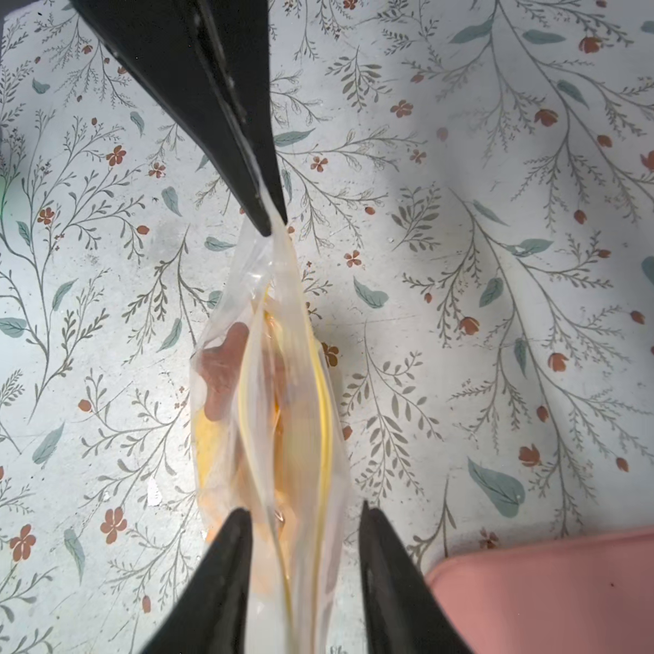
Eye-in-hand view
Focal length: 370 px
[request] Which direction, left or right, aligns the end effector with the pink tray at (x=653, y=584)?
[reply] right
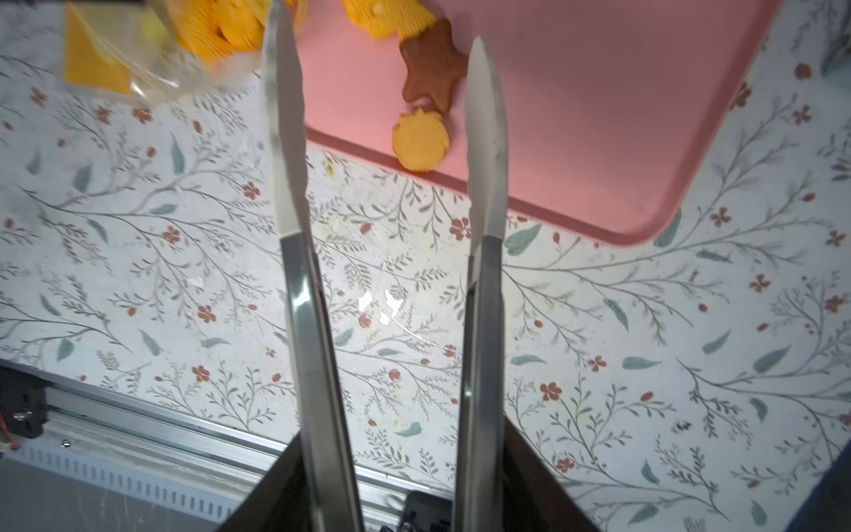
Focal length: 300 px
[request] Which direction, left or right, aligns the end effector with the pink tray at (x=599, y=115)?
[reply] right
